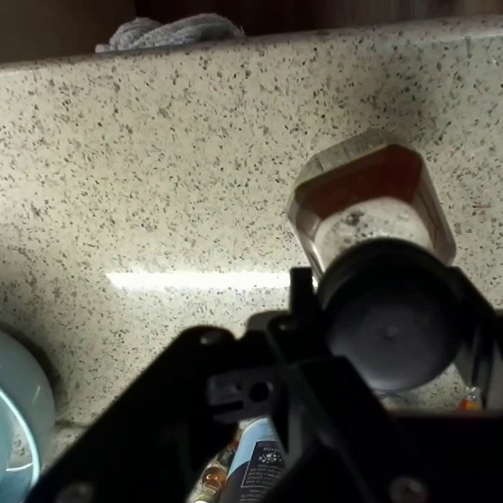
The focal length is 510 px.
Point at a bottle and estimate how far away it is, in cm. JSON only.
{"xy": [364, 198], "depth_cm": 19.2}
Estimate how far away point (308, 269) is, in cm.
16.1
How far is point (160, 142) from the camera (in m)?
0.410
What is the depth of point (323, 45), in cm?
36.0
